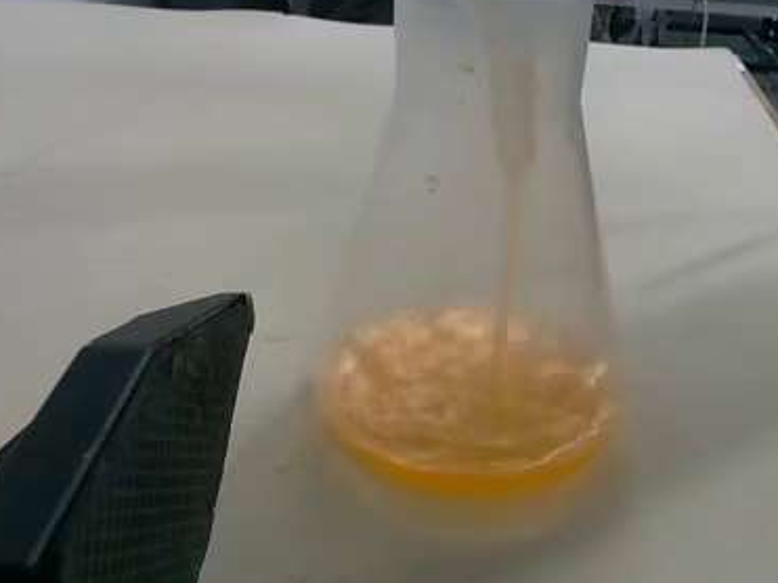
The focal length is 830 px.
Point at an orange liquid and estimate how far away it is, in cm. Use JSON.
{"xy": [443, 420], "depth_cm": 21.8}
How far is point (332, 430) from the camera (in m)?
0.230
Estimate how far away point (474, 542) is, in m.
0.200
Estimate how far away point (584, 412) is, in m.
0.231
